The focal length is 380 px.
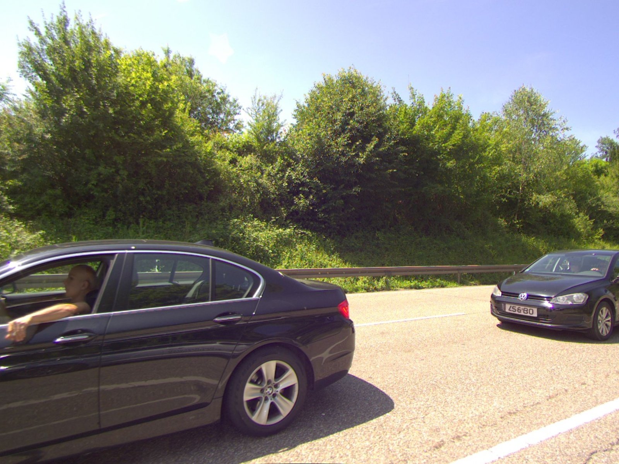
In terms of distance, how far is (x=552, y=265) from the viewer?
837cm

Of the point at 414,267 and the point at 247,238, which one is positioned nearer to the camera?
the point at 247,238

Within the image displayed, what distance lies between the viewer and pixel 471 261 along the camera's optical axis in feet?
54.9

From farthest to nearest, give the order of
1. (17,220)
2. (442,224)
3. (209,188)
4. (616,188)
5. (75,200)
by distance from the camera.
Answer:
(616,188) → (442,224) → (209,188) → (75,200) → (17,220)

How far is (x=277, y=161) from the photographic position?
16167 millimetres

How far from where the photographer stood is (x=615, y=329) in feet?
21.6

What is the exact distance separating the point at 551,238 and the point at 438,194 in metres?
10.6

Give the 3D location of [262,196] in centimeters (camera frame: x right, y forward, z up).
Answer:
(-202, 1618, 144)

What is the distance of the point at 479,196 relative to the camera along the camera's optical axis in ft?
69.7

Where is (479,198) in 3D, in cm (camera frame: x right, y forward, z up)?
(973, 2194, 182)

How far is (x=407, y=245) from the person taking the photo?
58.4 feet

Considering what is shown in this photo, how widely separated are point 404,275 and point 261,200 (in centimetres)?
668

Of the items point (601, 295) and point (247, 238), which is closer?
point (601, 295)

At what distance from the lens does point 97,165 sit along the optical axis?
12.2 meters

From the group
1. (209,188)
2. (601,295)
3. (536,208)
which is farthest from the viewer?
(536,208)

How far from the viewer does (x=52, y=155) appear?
12.0 meters

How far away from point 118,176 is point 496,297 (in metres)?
11.3

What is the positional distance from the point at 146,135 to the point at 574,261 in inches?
508

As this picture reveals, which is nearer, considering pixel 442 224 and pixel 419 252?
pixel 419 252

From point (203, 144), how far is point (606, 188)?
31952 millimetres

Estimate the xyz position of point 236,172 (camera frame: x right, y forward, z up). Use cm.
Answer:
(-331, 1721, 259)

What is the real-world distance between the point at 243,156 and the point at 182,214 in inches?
160

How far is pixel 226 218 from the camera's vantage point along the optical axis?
14688 mm
